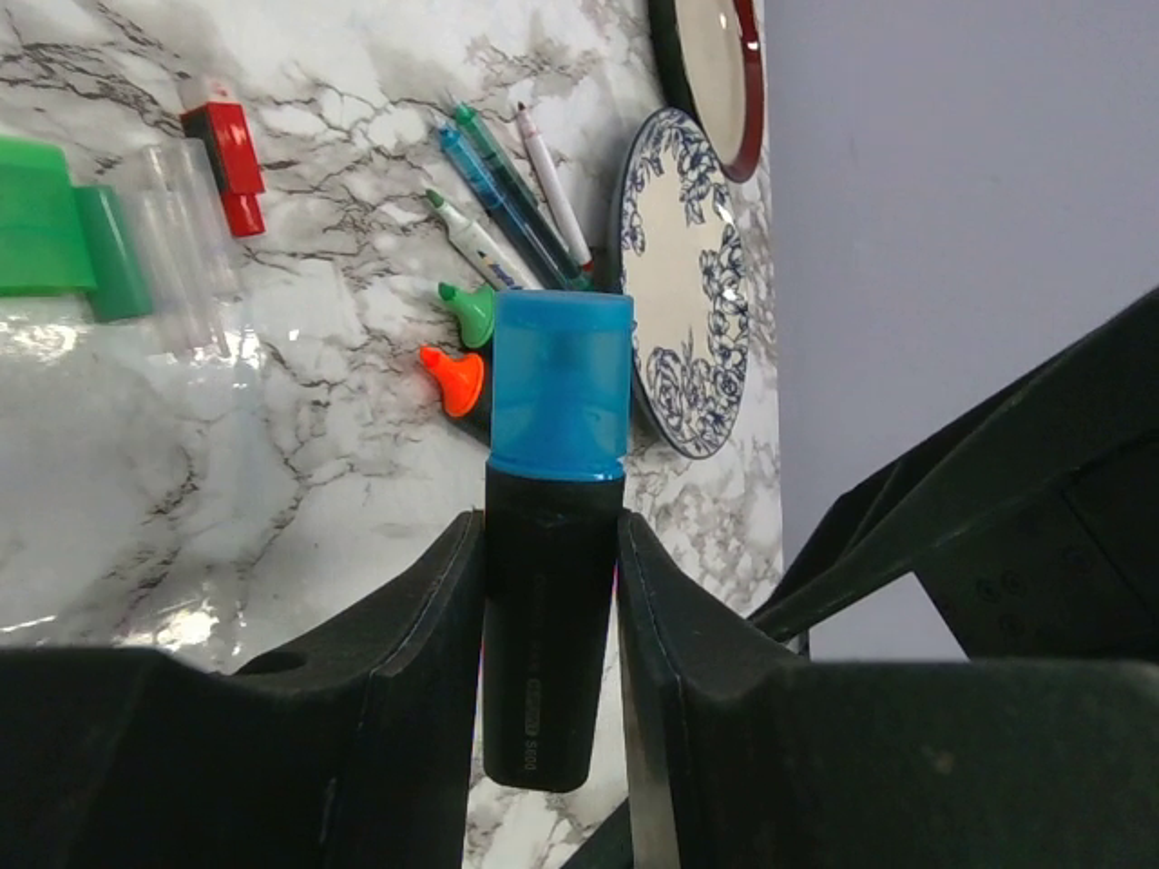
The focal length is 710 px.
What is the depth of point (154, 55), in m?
0.18
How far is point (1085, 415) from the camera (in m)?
0.14
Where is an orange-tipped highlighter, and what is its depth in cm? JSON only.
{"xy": [464, 379], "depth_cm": 26.7}
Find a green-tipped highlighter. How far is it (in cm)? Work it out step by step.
Pixel: (473, 308)
Edges: (466, 292), (466, 346)
Span in the image = 346 - 292 = 54 px
True span ~ 2.2 cm
Depth = focal length * true span / span in the image = 710 * 2.2 / 54 = 28.9 cm
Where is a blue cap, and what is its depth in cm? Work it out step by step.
Pixel: (562, 375)
Edges: (558, 480), (564, 292)
Span in the image = sqrt((564 - 558)**2 + (480 - 292)**2) = 188 px
True span ~ 3.5 cm
Depth = focal length * true span / span in the image = 710 * 3.5 / 188 = 13.2 cm
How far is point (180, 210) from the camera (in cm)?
17.9
